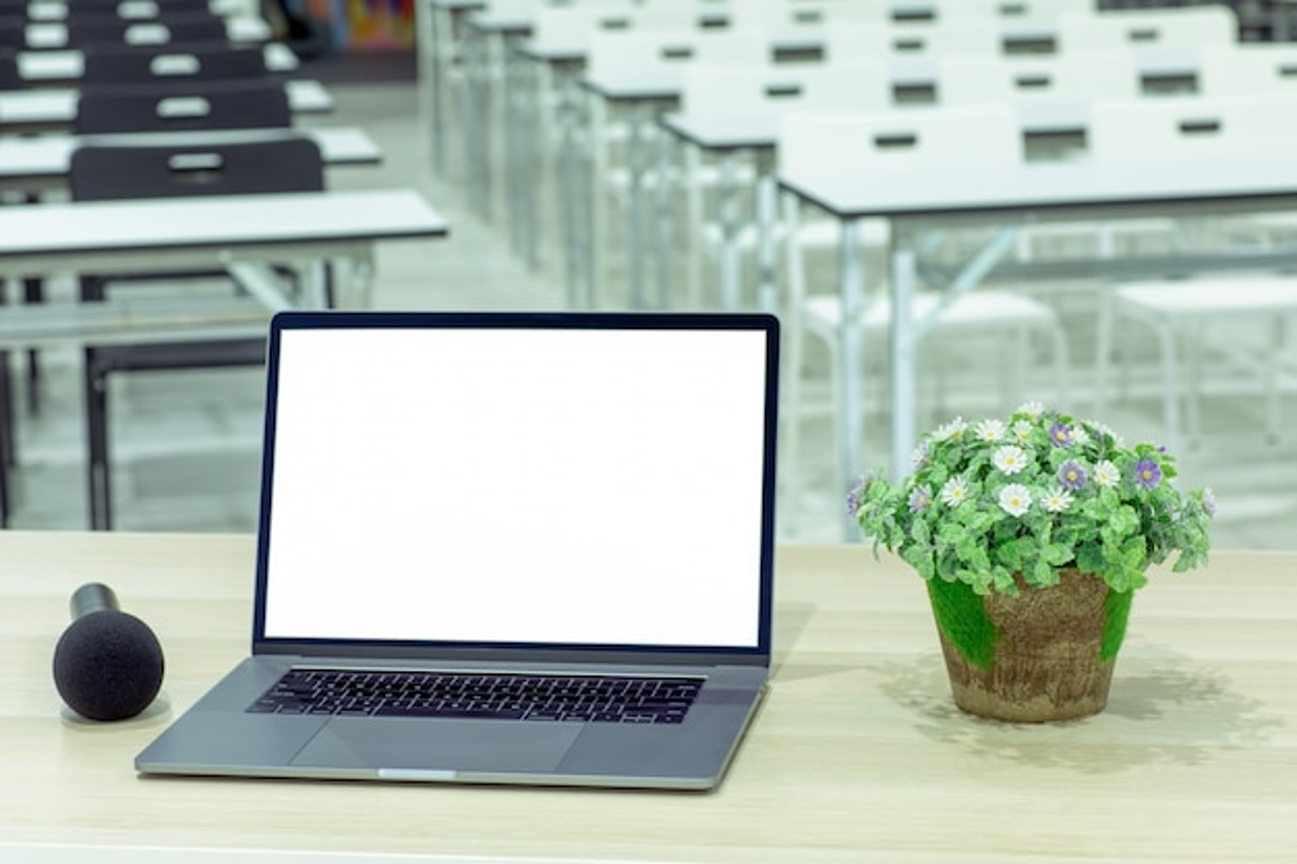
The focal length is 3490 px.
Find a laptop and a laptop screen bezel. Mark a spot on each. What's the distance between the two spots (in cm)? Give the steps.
Laptop: pixel (502, 554), depth ≈ 233.4 cm
Laptop screen bezel: pixel (519, 647), depth ≈ 231.6 cm
Difference across the image ≈ 6.2 cm
Depth difference = 233.4 − 231.6 = 1.8 cm
Total distance = √(difference across the image² + depth difference²) = √(6.2² + 1.8²) = 6.5 cm
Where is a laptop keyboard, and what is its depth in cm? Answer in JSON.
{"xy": [481, 695], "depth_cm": 226.8}
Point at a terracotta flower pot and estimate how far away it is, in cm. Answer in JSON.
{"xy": [1030, 647], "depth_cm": 220.5}
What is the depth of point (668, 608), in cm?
230.1
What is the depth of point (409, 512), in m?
2.35
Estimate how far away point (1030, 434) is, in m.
2.24
